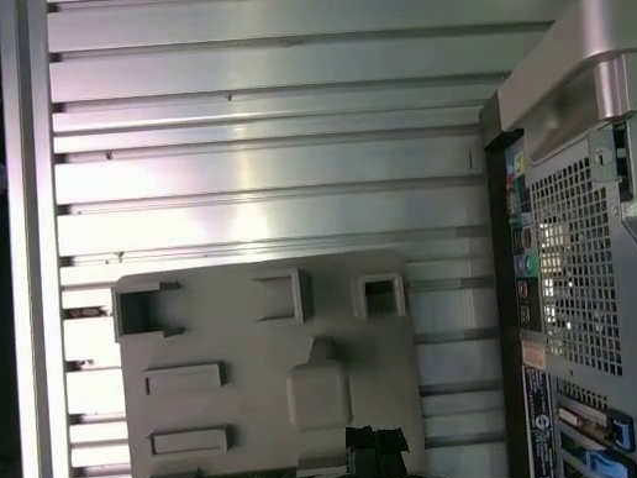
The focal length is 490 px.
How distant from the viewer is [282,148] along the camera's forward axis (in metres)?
0.38

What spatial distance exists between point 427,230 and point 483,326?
3.35 inches

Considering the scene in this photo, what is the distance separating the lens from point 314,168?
14.93 inches

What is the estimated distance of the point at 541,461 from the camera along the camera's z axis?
337 millimetres

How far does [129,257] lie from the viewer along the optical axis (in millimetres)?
379

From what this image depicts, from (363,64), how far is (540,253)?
0.644 ft

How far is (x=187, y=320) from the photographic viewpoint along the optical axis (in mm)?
365

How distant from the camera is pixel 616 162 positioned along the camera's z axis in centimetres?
21.9

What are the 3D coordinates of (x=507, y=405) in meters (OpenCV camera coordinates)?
(0.138, 0.121, 0.342)

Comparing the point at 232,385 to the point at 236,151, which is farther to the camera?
the point at 236,151

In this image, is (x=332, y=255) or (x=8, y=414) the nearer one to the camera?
(x=332, y=255)

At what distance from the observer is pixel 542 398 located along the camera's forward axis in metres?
0.34

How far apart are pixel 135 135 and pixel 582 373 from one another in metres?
0.35

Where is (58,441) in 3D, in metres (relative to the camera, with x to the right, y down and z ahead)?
(-0.195, 0.152, 0.367)

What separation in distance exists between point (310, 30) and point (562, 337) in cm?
28.9

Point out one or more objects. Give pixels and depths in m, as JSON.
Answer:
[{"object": "grey holder plate", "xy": [258, 343], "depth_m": 0.361}]

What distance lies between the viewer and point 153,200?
38.2 centimetres

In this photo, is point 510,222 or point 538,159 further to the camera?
point 510,222
